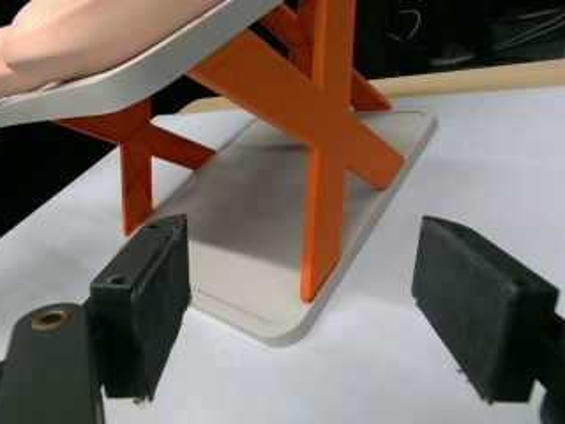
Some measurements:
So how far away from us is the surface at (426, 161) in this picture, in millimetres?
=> About 319 mm.
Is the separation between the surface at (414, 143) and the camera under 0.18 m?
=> No.
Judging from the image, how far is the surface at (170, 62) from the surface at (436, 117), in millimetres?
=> About 274 mm.
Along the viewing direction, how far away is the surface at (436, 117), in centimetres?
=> About 34.6 cm.
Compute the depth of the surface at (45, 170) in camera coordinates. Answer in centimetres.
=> About 108.0 cm.
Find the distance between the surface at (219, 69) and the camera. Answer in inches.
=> About 6.4 in.
